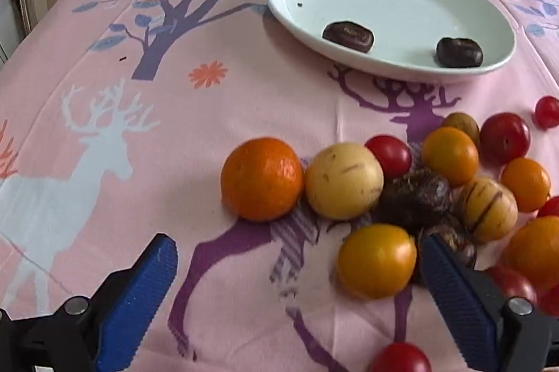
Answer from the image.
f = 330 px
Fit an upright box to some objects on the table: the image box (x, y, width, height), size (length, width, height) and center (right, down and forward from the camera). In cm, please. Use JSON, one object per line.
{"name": "orange citrus fruit", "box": [337, 224, 80, 76], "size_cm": [3.6, 3.1, 3.3], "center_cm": [4.4, 4.1, 15.3]}
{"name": "yellow striped fruit", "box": [457, 177, 61, 67], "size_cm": [3.6, 2.4, 3.6], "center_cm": [11.2, 2.0, 16.2]}
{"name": "orange citrus fruit", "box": [221, 138, 83, 85], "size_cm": [4.0, 3.5, 3.7], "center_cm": [-0.9, 0.2, 17.7]}

